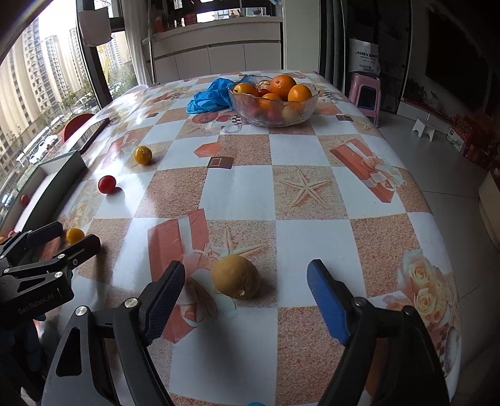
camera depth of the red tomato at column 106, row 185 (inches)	6.9
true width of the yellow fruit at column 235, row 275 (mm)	29
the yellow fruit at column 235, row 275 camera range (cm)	10.0
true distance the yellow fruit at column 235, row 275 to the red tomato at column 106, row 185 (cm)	18.1
